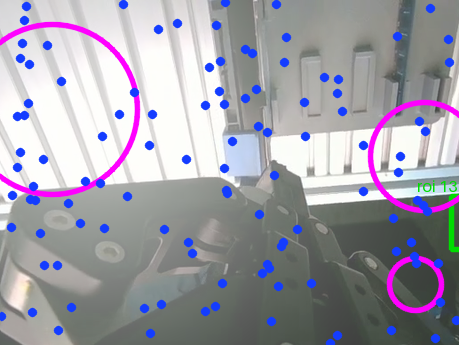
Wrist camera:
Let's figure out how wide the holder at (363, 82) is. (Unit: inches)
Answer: 0.7 inches
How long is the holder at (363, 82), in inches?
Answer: 2.2 inches
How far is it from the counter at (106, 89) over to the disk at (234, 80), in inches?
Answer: 8.2 inches
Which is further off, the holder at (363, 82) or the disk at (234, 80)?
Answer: The holder
